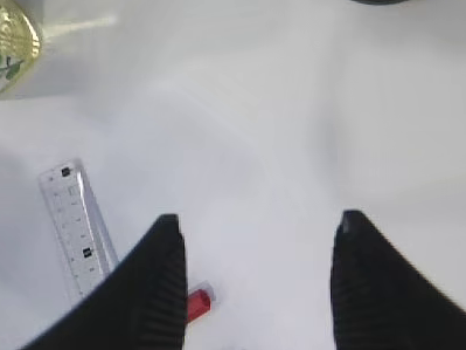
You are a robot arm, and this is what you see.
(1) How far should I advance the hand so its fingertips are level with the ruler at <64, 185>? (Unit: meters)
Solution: Depth-wise, along the approach, the ruler at <64, 185> lies in front of the fingers by 0.199 m.
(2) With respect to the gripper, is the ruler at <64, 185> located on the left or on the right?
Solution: With the gripper as reference, the ruler at <64, 185> sits to the left.
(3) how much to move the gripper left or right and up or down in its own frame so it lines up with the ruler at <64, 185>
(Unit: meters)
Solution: Aligning the claw with the ruler at <64, 185> in the gripper's frame takes 0.111 m left and 0.113 m down.
